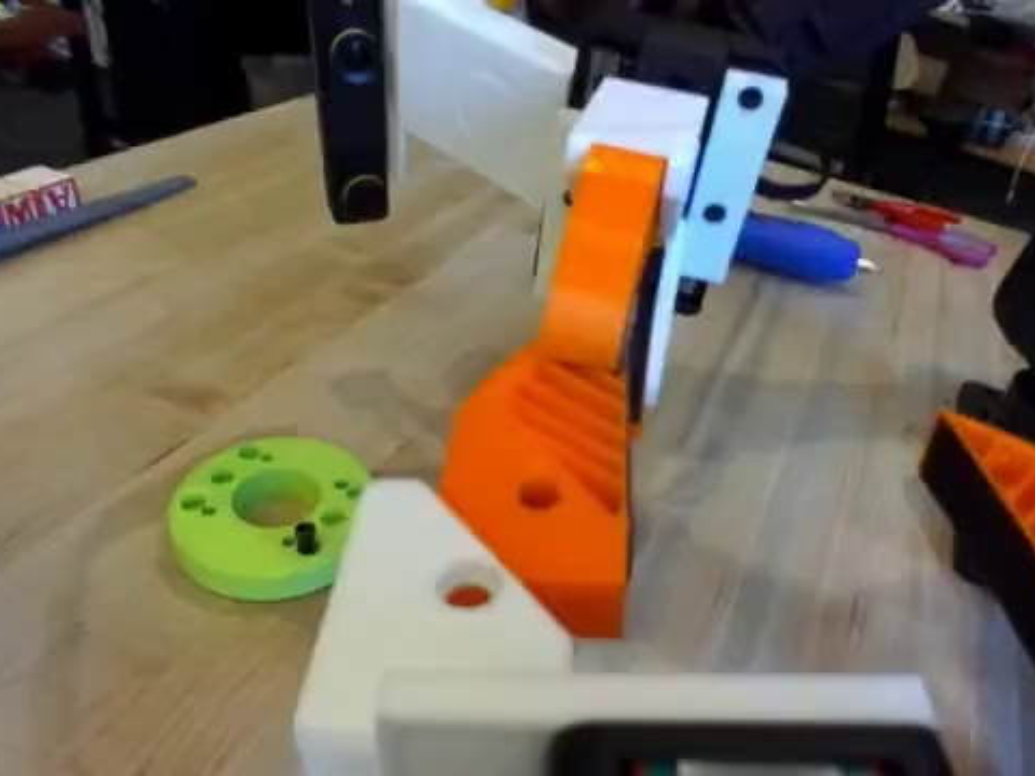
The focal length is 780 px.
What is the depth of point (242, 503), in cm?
35.9
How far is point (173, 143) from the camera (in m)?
0.704
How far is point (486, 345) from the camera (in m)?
0.515
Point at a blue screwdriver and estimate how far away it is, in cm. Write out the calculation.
Pixel: (785, 246)
Opposite edges: (800, 281), (816, 225)
Size in pixels = √((816 - 800)² + (281 - 225)²) = 58 px
Physical size ≈ 4.7 cm
Depth = focal length · physical size / size in pixels = 780 · 4.7 / 58 = 63.2 cm
